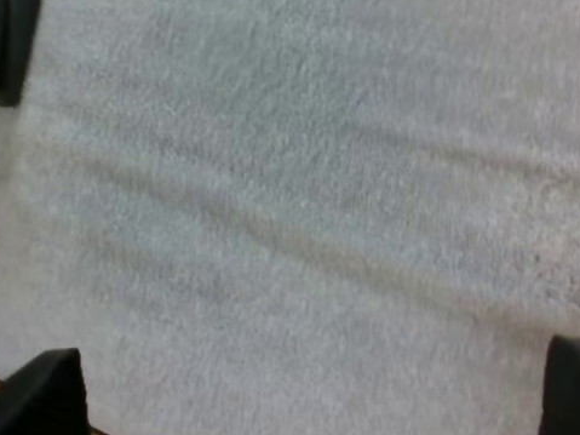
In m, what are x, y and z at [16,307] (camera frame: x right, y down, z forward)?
(-0.184, 0.060, 0.493)

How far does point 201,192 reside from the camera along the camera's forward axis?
0.44 meters

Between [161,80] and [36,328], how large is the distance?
18.2 centimetres

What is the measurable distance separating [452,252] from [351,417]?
0.10 metres

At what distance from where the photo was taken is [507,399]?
34.3cm

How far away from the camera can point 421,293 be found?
0.37m

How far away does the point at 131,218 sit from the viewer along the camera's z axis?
463 mm

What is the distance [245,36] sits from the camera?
1.462 feet

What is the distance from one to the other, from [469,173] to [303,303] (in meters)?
0.11

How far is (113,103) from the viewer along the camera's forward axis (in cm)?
48.6

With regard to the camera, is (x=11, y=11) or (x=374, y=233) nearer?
(x=374, y=233)

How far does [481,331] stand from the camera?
0.35 metres

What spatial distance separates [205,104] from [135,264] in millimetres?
108

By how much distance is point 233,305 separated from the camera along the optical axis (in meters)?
0.42

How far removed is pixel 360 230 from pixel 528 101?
10.5 cm

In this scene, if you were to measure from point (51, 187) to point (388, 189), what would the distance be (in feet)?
0.79

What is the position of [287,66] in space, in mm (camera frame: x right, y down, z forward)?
(-1, -88, 429)

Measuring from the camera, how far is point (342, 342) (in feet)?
1.26

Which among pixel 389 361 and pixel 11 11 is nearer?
pixel 389 361

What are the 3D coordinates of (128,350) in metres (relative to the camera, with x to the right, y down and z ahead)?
(-0.098, 0.081, 0.446)

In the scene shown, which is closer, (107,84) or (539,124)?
(539,124)
